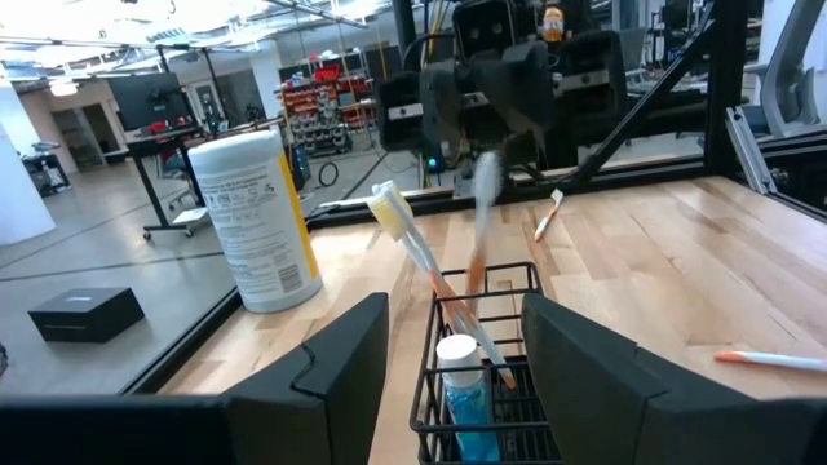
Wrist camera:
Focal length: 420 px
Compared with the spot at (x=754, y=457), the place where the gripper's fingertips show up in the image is higher.
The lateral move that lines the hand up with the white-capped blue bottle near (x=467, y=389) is 0.018 m to the right.
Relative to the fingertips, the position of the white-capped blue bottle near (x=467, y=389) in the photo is lower.
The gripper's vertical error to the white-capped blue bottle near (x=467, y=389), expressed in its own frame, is 0.105 m down.
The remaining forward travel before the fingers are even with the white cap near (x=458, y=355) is 0.102 m.
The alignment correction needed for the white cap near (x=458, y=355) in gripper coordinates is 0.013 m to the right and 0.088 m down.
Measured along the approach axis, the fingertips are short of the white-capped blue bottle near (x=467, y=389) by 0.094 m.
